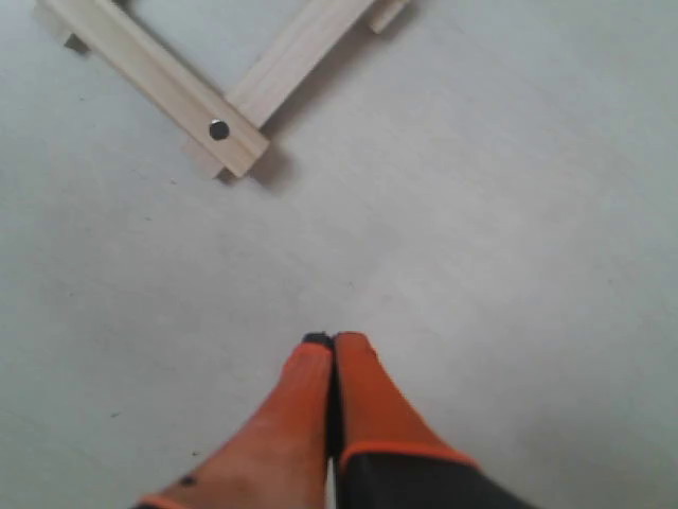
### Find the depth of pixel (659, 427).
22.4cm, roughly.

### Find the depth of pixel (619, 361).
22.1cm, roughly.

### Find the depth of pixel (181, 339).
22.5cm, roughly.

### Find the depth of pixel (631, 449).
22.6cm, roughly.

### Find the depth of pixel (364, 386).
9.1cm, roughly.

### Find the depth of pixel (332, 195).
21.4cm, roughly.

